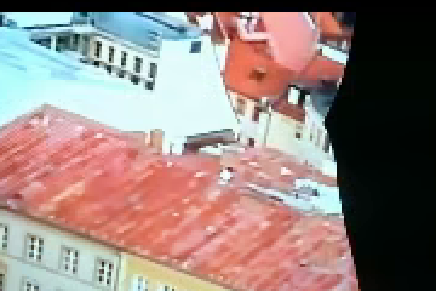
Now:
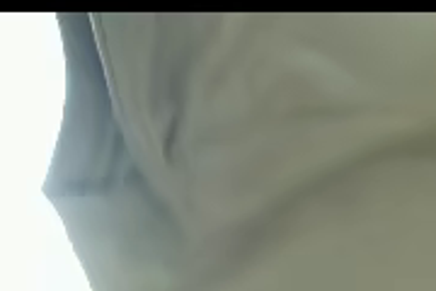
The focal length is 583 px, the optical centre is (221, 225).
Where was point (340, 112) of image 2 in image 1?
out of view
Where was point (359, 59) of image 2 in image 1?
out of view
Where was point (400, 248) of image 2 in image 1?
out of view
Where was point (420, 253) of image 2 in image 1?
out of view
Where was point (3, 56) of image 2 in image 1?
out of view
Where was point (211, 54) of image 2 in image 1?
out of view
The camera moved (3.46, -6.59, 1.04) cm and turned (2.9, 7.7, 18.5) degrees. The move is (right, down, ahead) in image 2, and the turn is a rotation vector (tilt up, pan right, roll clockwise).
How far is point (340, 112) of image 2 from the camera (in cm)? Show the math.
Same point in image 1: out of view, so can't triangulate
Depth ≈ 32.4 cm
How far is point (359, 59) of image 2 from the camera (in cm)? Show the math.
Same point in image 1: out of view, so can't triangulate
Depth ≈ 32.6 cm
